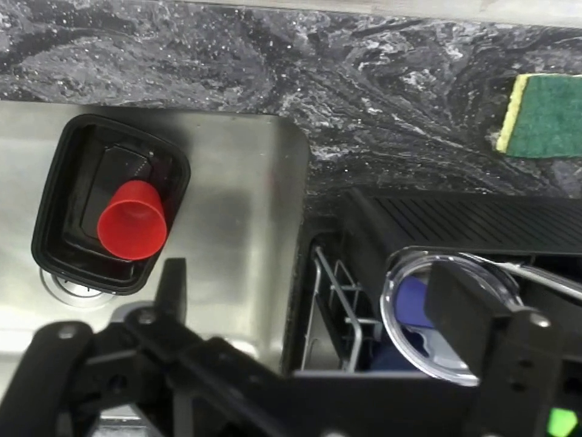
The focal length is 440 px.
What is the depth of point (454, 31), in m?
0.377
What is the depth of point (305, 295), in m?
0.419
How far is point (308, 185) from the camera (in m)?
0.431
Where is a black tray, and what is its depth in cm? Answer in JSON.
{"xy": [108, 153], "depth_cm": 55.4}
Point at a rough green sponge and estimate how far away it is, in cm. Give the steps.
Pixel: (558, 104)
Opposite edges: (554, 156), (557, 74)
Apparent size = √((557 − 554)² + (156 − 74)²) = 82 px
Actual size ≈ 7.2 cm
Distance = focal length × actual size ÷ apparent size = 440 × 7.2 ÷ 82 = 38.6 cm
